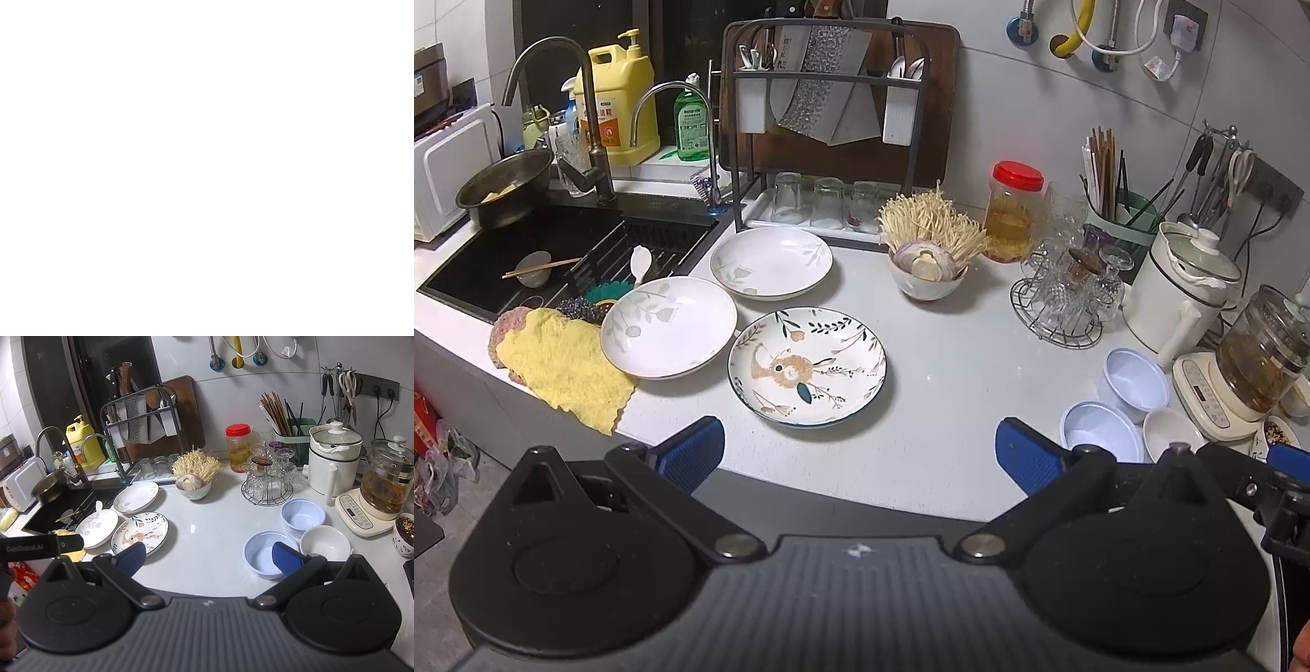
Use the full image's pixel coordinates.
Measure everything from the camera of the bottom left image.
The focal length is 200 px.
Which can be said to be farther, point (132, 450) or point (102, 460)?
point (102, 460)

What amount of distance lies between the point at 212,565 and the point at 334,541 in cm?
29.2

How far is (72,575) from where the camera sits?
62 mm

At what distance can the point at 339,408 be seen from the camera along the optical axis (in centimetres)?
50.3

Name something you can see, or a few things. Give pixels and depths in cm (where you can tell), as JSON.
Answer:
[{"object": "white bowl", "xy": [324, 544], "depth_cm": 39.5}, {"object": "patterned cup", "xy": [403, 534]}, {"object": "white kettle", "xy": [334, 457], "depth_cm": 44.4}, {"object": "glass tea maker", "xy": [386, 481]}]

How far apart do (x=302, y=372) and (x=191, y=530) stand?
0.667 meters

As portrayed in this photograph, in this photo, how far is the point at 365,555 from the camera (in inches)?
13.61

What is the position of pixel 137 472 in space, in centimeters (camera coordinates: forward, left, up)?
(92.0, 34.3, 15.6)

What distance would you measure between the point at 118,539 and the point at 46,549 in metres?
0.431

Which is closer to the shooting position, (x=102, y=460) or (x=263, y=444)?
(x=263, y=444)

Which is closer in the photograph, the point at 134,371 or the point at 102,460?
the point at 134,371

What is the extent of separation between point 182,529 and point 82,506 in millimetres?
618

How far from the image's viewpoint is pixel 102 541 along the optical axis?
52.4 centimetres

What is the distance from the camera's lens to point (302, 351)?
0.475 m

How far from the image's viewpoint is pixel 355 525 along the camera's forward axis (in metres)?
0.384

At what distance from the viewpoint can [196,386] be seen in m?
0.648

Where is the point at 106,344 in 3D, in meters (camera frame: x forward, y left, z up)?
(0.652, 0.516, 0.802)

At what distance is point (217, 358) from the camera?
54.7cm
